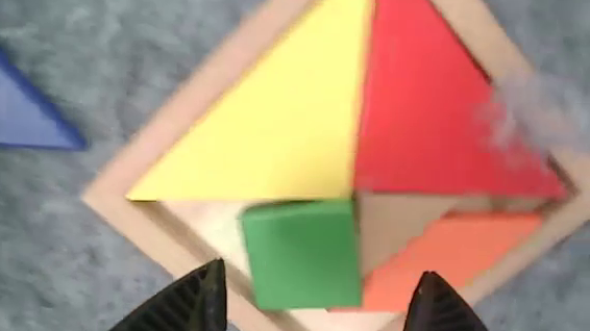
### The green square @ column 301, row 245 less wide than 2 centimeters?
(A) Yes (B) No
(B) No

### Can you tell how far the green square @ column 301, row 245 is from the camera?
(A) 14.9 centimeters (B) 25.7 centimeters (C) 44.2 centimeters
(A) 14.9 centimeters

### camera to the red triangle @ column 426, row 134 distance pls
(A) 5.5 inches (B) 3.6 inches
(A) 5.5 inches

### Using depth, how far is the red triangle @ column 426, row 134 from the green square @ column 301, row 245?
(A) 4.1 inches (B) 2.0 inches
(B) 2.0 inches

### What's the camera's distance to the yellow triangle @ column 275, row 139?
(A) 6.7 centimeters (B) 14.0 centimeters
(B) 14.0 centimeters

